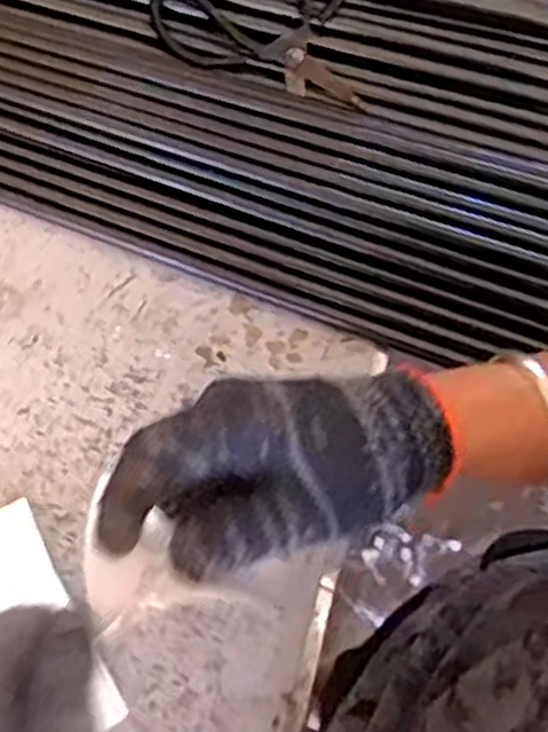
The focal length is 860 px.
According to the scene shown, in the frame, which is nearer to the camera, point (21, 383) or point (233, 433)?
point (233, 433)

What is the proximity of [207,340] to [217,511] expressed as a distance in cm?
23.2

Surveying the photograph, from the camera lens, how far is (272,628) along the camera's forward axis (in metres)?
0.538

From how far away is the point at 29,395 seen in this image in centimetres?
54.2

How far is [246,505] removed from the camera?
358mm

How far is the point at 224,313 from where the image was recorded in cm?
59.2

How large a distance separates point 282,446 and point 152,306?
25.2 cm

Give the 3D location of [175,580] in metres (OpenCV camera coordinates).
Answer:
(-0.041, 0.081, 0.363)

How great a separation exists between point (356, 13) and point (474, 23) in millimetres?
94

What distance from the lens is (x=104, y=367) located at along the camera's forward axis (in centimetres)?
55.8

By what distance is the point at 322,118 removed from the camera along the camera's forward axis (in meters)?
0.627

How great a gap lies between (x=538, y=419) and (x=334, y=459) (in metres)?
0.091

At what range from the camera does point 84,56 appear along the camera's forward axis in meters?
0.603

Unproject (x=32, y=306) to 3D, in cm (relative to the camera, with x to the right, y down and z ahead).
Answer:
(-16.2, -3.9, 56.4)

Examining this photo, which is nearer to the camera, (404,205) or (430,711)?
(430,711)

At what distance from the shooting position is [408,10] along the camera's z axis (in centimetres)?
66.4

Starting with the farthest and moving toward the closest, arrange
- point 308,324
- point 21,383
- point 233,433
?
point 308,324
point 21,383
point 233,433

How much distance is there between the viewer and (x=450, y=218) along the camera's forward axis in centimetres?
60.9

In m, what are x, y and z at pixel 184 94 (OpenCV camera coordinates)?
(-0.064, -0.199, 0.607)

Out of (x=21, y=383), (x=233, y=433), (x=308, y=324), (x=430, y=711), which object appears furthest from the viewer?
(x=308, y=324)

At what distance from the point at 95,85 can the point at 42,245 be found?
127mm

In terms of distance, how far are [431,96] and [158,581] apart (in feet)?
1.496
